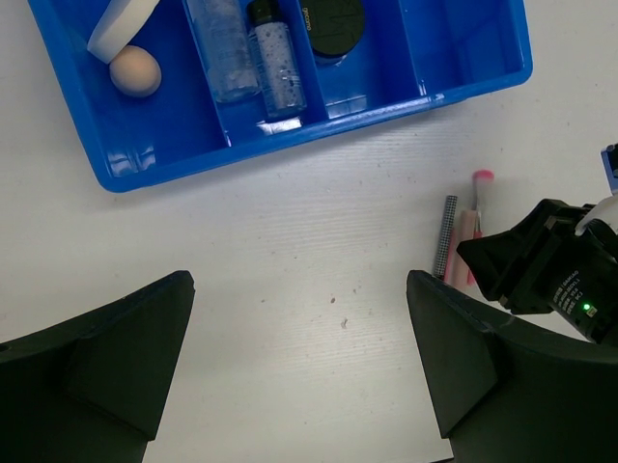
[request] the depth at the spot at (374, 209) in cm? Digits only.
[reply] 38.2
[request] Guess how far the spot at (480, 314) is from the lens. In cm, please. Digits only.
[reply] 9.4
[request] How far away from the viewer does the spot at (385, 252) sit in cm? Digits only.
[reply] 39.0
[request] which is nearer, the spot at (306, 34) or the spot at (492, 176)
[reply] spot at (306, 34)
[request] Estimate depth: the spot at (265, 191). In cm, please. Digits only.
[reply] 36.0
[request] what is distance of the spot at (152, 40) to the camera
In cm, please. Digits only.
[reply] 32.3
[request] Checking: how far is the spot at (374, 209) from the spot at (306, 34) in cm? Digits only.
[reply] 17.2
